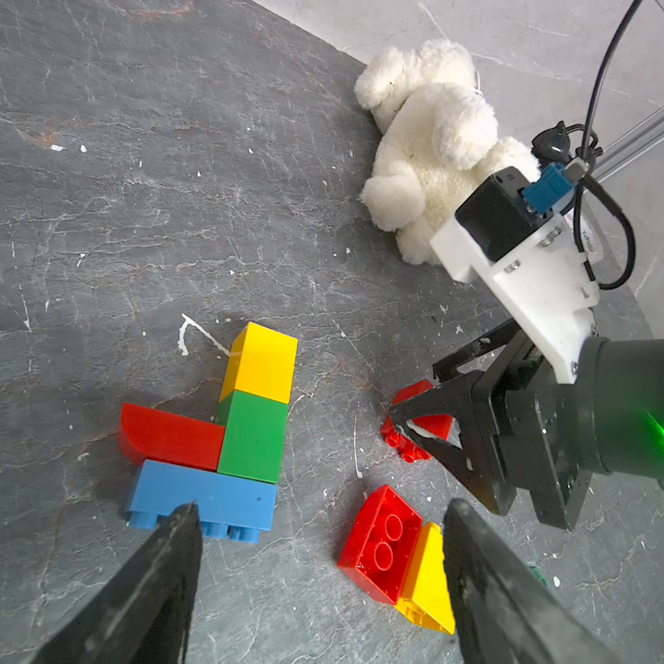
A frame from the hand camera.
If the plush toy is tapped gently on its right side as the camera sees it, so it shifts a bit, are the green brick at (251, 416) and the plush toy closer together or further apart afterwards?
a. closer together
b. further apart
a
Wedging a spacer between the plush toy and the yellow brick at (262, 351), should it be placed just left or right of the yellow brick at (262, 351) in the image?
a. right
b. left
a
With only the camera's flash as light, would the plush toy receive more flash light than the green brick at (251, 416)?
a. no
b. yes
a
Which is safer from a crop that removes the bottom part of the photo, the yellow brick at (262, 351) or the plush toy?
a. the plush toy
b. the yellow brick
a
